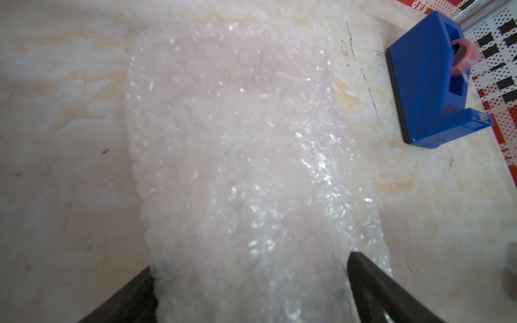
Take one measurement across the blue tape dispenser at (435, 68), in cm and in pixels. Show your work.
True size ~ 15.3 cm
Edges: (425, 17), (451, 141)
Size in pixels = sqrt((451 - 425)**2 + (141 - 17)**2) = 127 px
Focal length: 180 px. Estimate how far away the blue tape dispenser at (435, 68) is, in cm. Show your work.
Depth = focal length * true size / size in pixels = 180 * 15.3 / 127 = 21.7 cm
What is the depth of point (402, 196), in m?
0.220
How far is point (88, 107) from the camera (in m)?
0.123
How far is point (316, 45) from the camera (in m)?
0.225
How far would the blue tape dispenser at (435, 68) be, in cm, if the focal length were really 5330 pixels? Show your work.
Depth = focal length * true size / size in pixels = 5330 * 15.3 / 127 = 642.1 cm
